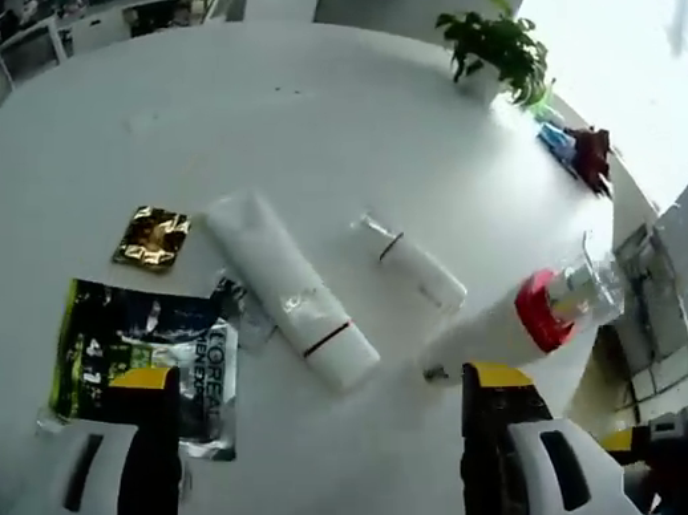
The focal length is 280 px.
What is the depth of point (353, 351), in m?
0.178
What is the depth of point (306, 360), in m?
0.180
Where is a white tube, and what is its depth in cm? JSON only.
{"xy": [287, 286], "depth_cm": 19.8}
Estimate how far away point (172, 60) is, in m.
0.444
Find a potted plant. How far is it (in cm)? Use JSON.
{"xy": [497, 55], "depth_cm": 52.1}
